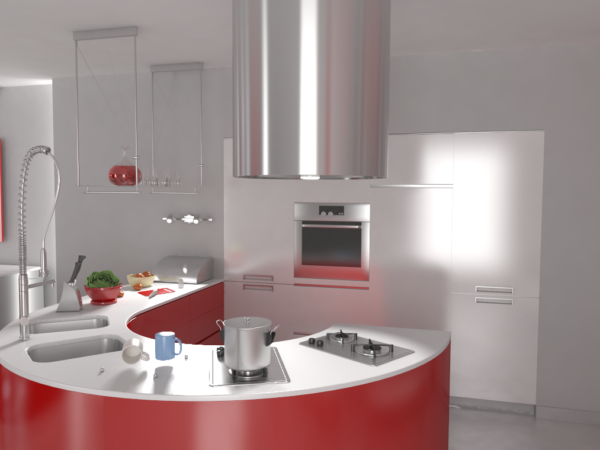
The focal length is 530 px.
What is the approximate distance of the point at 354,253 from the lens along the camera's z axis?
159 inches

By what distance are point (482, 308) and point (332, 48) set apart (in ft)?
8.52

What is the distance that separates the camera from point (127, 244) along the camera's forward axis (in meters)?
4.56

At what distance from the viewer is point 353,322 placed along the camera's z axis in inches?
160

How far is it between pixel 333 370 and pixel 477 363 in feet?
7.02

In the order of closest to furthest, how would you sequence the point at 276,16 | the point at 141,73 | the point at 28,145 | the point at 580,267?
the point at 276,16
the point at 580,267
the point at 141,73
the point at 28,145

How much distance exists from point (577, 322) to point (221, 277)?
268cm

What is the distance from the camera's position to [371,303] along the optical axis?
4021mm

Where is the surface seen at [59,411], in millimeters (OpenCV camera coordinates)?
(-891, 690, 1947)

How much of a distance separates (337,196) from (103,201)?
2088 mm

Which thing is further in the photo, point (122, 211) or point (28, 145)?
point (28, 145)

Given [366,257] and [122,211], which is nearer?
[366,257]

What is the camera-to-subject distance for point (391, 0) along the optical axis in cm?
276

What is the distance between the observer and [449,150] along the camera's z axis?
3805 millimetres

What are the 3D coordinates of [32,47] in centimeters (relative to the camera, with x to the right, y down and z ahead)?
(-188, -125, 368)

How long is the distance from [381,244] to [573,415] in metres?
1.78

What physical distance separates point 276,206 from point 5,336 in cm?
216

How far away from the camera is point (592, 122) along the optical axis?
11.7 ft

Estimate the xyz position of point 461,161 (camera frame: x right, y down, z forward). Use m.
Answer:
(1.17, -0.45, 3.79)

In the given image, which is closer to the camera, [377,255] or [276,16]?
[276,16]

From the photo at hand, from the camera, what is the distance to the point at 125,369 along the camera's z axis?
210 centimetres

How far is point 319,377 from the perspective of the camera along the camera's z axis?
79.3 inches

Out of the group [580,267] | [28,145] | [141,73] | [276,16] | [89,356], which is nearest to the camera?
[276,16]
